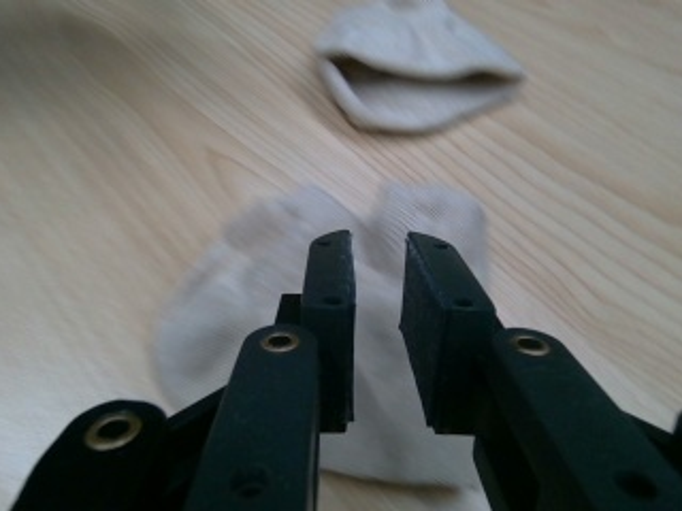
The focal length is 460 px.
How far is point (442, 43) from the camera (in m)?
0.203
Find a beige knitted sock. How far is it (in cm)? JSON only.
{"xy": [414, 71], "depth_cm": 19.0}
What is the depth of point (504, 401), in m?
0.064
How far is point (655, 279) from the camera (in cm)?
16.5
